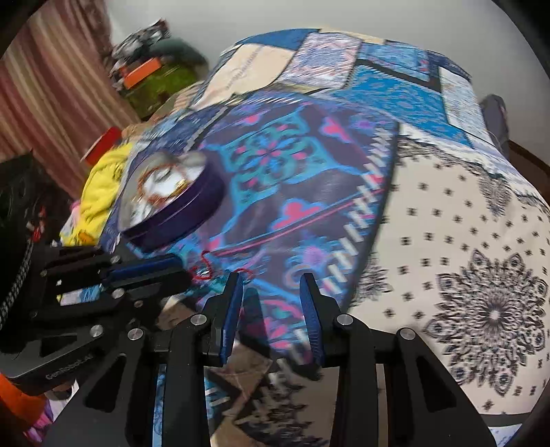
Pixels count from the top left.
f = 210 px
**What's the distance from my viewpoint to the spot at x=166, y=239? Tell me briefly.**
It's 6.5 inches away.

**Compute the depth of the spot at x=133, y=118 in camera coordinates. Tell me briefly.**
It's 53.5 inches away.

**Are the camera and the spot at x=197, y=158 separated by more than 4 inches? (Y/N)**
Y.

